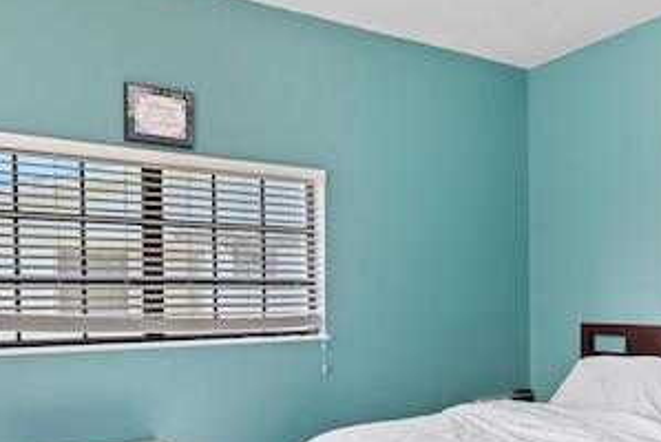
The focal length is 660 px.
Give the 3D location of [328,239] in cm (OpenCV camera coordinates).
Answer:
(0, 12, 360)

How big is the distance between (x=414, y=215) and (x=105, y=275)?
1.77m

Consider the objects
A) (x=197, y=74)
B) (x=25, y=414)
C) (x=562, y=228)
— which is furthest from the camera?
(x=562, y=228)

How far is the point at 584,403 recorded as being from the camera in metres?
3.23

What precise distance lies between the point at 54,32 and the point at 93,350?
4.55 feet

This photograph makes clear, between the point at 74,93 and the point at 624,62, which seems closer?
the point at 74,93

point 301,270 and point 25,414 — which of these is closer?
point 25,414

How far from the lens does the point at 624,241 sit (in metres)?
3.73

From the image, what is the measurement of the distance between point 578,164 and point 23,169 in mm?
3056

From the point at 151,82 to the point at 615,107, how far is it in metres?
2.56

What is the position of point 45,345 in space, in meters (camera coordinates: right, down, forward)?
(-1.22, 0.55, 2.86)

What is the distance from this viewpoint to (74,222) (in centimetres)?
300

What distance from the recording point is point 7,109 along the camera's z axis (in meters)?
2.92

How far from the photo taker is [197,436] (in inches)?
124

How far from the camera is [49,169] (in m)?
2.99

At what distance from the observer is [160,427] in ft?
10.0

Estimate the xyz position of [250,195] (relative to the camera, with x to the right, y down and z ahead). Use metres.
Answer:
(-0.40, -0.11, 3.47)

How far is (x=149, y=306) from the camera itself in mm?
3123

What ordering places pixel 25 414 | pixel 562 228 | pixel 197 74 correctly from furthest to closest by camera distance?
pixel 562 228 > pixel 197 74 > pixel 25 414

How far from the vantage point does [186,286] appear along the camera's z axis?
3.22 meters

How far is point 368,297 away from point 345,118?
100 cm

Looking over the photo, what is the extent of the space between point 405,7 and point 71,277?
213 centimetres
